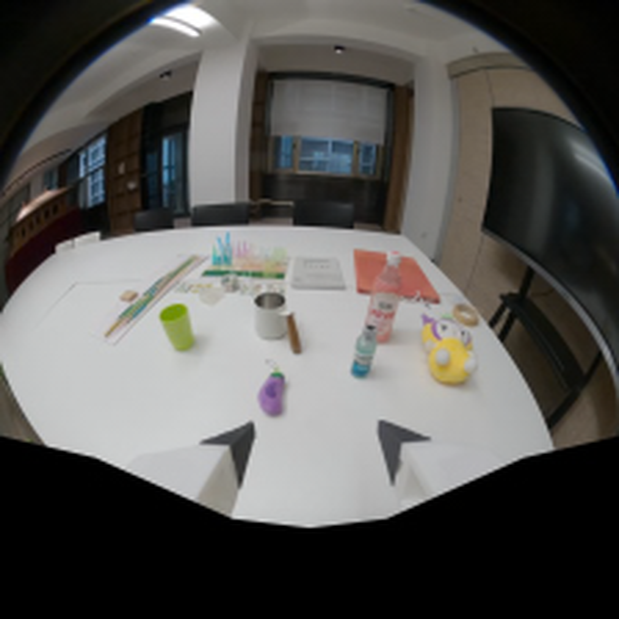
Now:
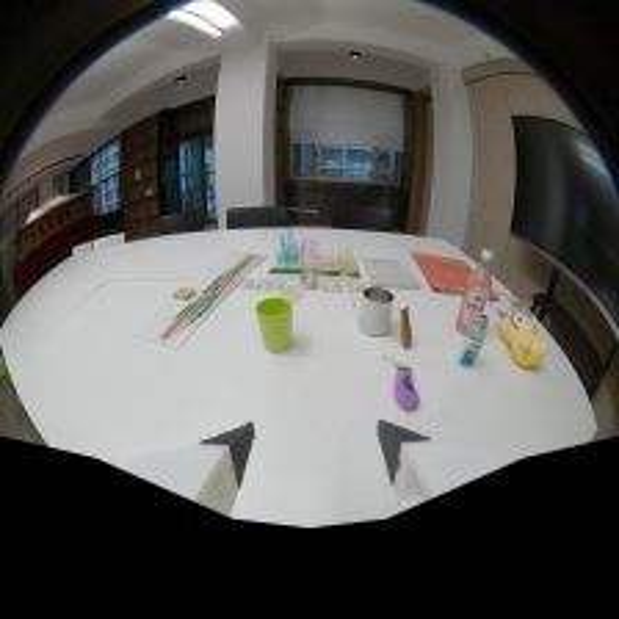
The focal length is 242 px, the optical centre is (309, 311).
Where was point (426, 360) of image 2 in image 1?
[314, 367]
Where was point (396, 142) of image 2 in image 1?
[377, 135]
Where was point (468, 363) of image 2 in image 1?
[360, 373]
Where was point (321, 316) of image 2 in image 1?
[229, 318]
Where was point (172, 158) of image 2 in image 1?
[155, 151]
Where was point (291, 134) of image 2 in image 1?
[271, 127]
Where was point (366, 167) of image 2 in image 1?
[345, 160]
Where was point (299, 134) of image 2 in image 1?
[280, 127]
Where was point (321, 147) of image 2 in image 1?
[302, 140]
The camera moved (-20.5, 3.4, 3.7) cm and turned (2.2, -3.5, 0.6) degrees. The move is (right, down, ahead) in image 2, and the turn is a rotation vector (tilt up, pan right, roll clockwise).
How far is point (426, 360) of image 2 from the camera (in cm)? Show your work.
Match in image 1: (314, 367)
Lens distortion: too large to triangulate
Estimated depth ≈ 45.3 cm
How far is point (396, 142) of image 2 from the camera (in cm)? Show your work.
Match in image 1: (377, 135)
Lens distortion: too large to triangulate
Estimated depth ≈ 372.5 cm
